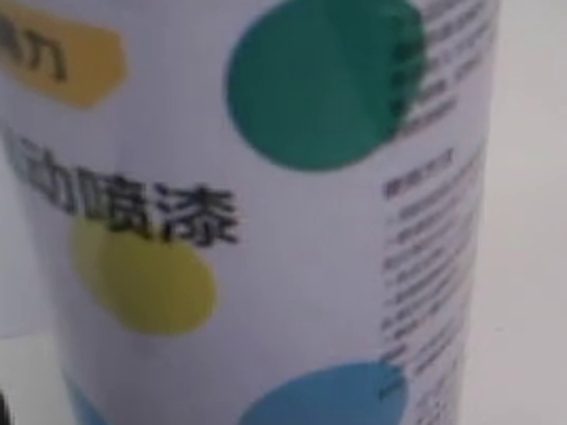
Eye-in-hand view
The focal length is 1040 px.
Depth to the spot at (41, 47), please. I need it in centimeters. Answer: 10 cm.
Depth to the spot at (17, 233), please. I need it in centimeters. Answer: 25 cm.
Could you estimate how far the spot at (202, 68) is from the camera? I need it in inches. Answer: 4 in.
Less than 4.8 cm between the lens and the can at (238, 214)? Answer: Nope.
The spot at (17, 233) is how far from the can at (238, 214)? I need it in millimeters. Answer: 156 mm.
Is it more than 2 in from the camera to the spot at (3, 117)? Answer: Yep.
